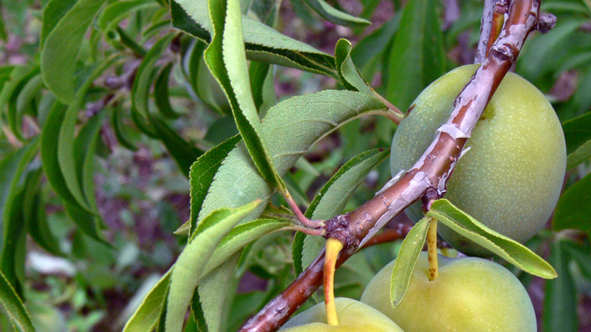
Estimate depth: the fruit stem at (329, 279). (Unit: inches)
approximately 7.6 in
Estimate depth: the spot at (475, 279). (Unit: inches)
approximately 8.7 in
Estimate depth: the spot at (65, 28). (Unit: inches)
approximately 11.7 in
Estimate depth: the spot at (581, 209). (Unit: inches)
approximately 11.3 in
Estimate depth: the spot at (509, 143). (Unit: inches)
approximately 8.7 in
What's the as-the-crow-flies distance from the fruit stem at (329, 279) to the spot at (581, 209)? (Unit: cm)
approximately 12.5 cm
